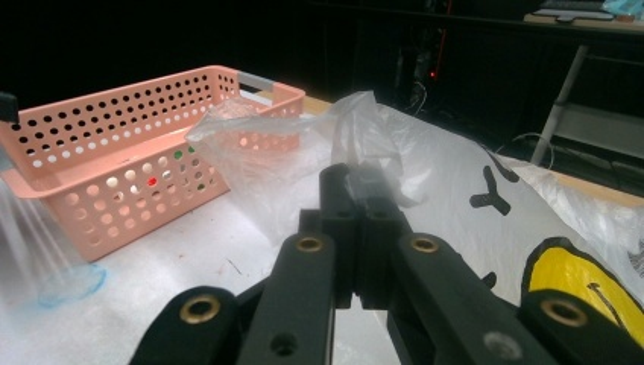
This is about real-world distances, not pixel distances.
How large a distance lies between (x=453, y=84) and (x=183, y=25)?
1375mm

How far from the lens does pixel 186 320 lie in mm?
53

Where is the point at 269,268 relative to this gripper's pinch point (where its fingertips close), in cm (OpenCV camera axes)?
(-5.3, 6.7, 16.9)

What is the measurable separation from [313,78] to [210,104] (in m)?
1.07

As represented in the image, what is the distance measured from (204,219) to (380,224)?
292mm

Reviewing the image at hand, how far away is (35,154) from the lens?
38.8 cm

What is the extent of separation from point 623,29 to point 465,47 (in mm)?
961

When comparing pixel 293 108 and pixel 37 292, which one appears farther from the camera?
pixel 293 108

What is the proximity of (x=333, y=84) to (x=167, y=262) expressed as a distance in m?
1.41

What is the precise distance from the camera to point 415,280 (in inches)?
2.43

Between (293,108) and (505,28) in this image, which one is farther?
(505,28)

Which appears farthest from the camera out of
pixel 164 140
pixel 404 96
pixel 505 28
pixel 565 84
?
pixel 404 96

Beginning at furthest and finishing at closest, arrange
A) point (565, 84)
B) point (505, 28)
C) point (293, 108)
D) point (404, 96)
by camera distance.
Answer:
point (404, 96)
point (565, 84)
point (505, 28)
point (293, 108)

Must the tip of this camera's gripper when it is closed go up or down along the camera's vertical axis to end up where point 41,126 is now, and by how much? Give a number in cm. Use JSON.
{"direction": "up", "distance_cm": 7.1}

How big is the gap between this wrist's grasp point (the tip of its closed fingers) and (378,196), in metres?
0.02

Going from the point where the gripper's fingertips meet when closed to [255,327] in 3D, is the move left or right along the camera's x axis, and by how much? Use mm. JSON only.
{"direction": "left", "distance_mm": 19}

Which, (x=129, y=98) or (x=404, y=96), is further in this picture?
(x=404, y=96)

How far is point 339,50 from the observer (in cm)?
150.8

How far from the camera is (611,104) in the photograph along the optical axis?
1.26 meters

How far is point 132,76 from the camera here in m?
1.01

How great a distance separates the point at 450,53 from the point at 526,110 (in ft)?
1.63

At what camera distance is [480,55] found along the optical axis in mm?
1622

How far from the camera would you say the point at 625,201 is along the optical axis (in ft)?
1.23

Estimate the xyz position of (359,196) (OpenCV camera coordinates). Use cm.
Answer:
(1.1, 0.4, 9.4)

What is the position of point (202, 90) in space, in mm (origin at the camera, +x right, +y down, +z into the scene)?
(-188, -145, 521)

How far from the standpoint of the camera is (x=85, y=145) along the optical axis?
1.393 feet

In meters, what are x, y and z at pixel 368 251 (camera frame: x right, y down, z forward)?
(0.011, 0.017, 0.079)
